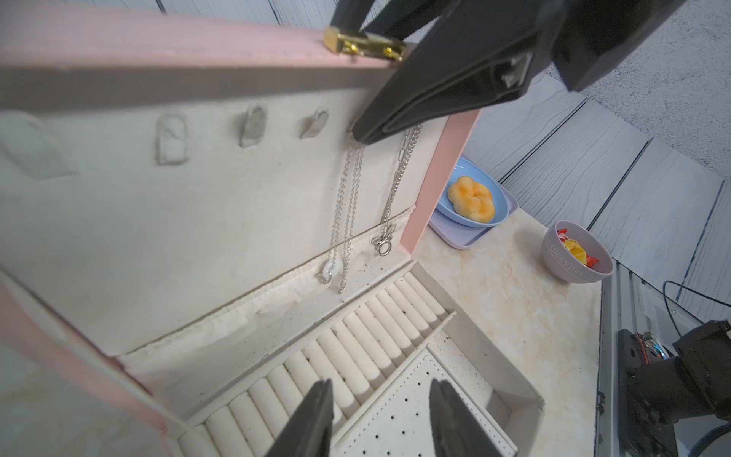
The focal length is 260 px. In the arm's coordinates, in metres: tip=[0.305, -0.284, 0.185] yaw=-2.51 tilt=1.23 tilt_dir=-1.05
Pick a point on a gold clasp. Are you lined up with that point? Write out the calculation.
Gold clasp: pixel (363, 43)
Spot straight below the gripper: (311, 445)
Error right in the picture: about -0.028 m (measured in the arm's xy plane; from this camera angle, the point appears right of the landing spot)
Error up in the picture: about 0.099 m
Picture right, in the arm's axes = (cos(yaw), sin(yaw)) = (cos(-2.51), sin(-2.51)) = (-0.807, -0.590)
Picture up, in the arm's axes = (-sin(yaw), cos(yaw)) = (0.590, -0.807)
Move = error right * picture right + error up * picture up = -0.028 * (-0.807, -0.590) + 0.099 * (0.590, -0.807) = (0.081, -0.063) m
Target = tip + move = (0.305, -0.284) + (0.081, -0.063) = (0.386, -0.347) m
Distance to move = sqrt(0.081^2 + (-0.063)^2) = 0.103 m
Lined up (within 0.02 m)? 0.103 >= 0.02, so no
